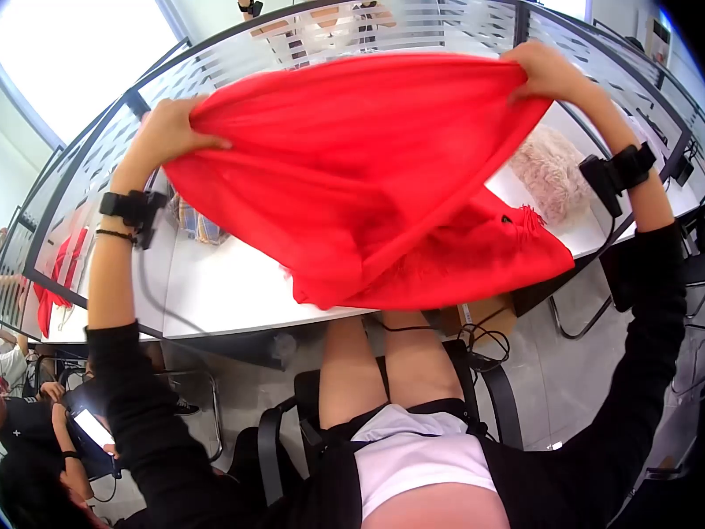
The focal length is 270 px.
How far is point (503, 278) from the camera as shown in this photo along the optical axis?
1.339ft

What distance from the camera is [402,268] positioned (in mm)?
445

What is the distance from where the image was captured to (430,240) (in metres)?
0.457

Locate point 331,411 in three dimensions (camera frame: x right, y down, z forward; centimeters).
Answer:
(-4.1, 32.8, 54.3)

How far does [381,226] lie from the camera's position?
43.2cm

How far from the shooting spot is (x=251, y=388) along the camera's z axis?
3.771 ft

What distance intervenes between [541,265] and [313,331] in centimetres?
82.9

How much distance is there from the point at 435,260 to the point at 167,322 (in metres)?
0.536

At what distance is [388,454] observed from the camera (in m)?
0.243

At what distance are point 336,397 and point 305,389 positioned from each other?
0.349 ft

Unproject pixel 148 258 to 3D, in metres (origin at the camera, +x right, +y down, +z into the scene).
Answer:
(-0.421, -0.011, 0.446)

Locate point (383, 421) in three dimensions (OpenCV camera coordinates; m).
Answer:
(0.062, 0.286, 0.437)

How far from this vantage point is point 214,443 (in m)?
0.903

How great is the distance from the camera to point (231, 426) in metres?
1.019

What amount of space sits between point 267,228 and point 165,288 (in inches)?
14.39

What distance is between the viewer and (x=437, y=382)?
52.4 cm

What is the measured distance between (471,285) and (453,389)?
26.6 cm
